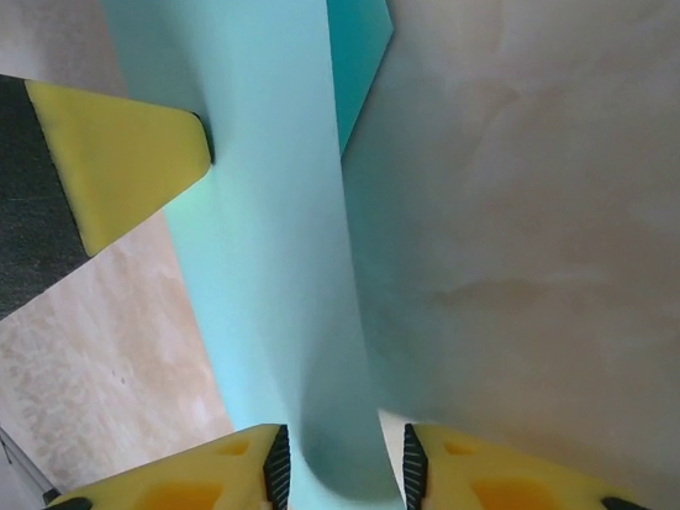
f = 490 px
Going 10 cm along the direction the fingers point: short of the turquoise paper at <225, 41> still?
No.
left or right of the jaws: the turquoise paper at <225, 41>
It's left for the turquoise paper at <225, 41>.
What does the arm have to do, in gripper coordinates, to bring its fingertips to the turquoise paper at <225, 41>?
The gripper should go 2.8 cm left, 7.0 cm up and 5.3 cm forward.
